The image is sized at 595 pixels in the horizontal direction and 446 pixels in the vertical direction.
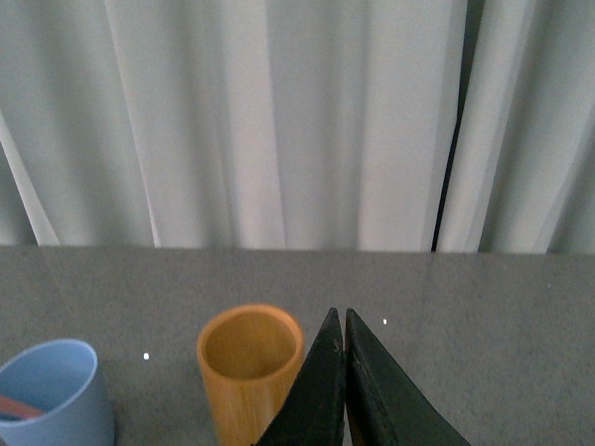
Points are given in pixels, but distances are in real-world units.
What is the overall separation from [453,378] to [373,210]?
265 millimetres

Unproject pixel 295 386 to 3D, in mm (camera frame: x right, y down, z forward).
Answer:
(0, 30, 71)

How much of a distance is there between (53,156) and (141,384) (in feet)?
1.207

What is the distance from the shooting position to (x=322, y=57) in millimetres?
498

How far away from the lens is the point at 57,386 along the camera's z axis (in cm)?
33.2

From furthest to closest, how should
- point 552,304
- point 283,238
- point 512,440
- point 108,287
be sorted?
1. point 283,238
2. point 108,287
3. point 552,304
4. point 512,440

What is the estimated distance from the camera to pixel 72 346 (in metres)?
0.323

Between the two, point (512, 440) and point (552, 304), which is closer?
point (512, 440)

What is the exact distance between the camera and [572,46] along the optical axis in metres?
0.482

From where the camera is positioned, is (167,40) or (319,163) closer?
(167,40)

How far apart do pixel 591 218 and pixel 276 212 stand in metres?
0.489

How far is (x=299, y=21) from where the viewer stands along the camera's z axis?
18.58 inches

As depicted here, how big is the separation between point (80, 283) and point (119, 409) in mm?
249

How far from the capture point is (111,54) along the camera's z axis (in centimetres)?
51.3

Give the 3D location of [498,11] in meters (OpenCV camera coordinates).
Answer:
(0.233, -0.246, 0.459)

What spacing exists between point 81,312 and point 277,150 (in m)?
0.336

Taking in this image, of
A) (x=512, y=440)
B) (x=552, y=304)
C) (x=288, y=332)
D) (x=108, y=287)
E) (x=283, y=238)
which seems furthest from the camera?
(x=283, y=238)

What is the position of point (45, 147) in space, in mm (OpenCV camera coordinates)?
(-361, -108, 565)

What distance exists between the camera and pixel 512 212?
0.606 meters

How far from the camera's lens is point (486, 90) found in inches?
19.71

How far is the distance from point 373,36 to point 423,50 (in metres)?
0.061

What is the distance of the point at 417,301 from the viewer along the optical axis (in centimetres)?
52.2

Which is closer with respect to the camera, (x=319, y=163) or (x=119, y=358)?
(x=119, y=358)
